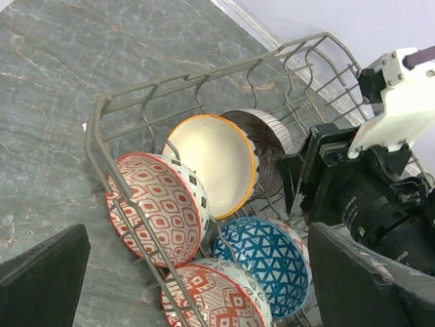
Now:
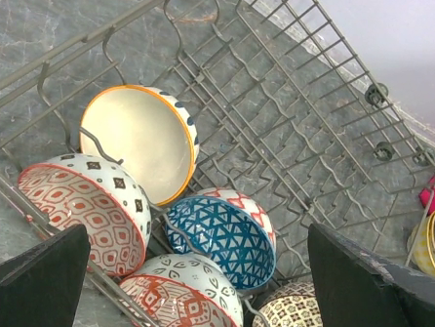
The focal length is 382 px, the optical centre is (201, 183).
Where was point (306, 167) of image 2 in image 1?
hidden
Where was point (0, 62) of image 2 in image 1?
hidden
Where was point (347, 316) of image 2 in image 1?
on the gripper
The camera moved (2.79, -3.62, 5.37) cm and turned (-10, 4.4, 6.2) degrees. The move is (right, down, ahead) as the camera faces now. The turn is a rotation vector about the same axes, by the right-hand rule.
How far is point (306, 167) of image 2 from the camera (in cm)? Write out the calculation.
In image 1: hidden, so can't triangulate
Depth by eye ≈ 55.2 cm
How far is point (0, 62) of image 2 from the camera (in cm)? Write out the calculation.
In image 1: hidden, so can't triangulate
Depth by eye ≈ 36.3 cm
